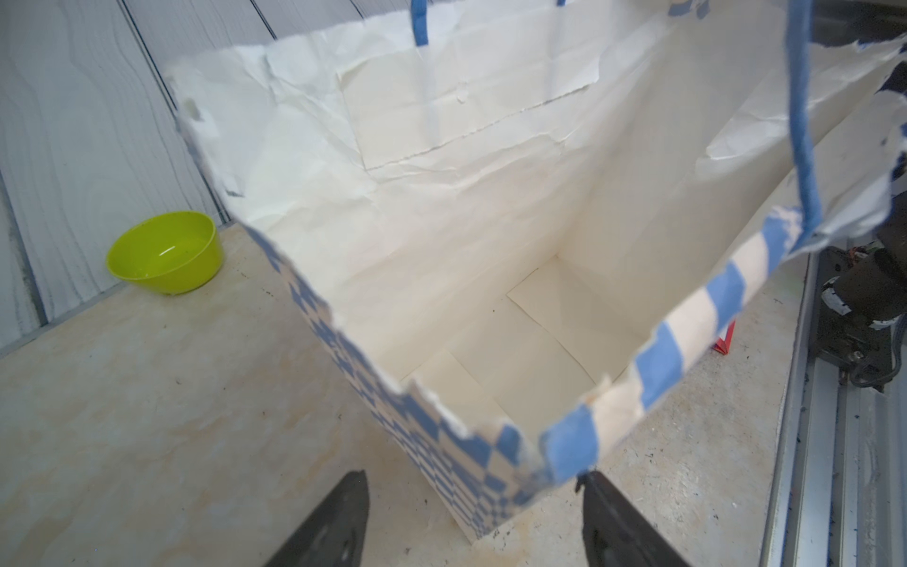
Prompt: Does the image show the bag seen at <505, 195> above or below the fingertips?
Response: In the image, the bag seen at <505, 195> is above the fingertips.

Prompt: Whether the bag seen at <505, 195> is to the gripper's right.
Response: yes

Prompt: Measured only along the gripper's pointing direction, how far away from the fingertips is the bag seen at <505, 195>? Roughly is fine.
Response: Roughly 0.18 m.

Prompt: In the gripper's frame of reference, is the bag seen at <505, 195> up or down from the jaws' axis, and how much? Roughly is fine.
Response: It's 0.05 m up.

